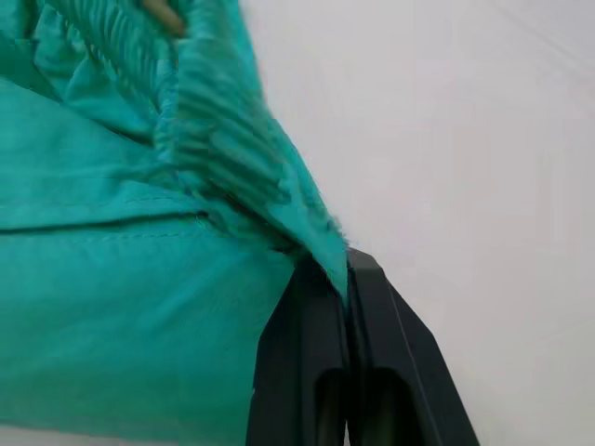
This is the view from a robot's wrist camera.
Guess how far the spot at pixel <405, 324> is from the lens. Tell me briefly. Answer: Approximately 66 mm.
Guess how far the spot at pixel <112, 242> is from the lens. Tell me briefly. Answer: Approximately 91 mm.
Guess how far the spot at pixel <220, 232> is from the lens. Tell me briefly. Answer: Approximately 93 mm.
Guess how far the spot at pixel <45, 237> is from the lens. Tell me briefly. Answer: Approximately 90 mm.
Guess how far the spot at pixel <53, 177> is from the lens. Tell me briefly. Answer: Approximately 95 mm.
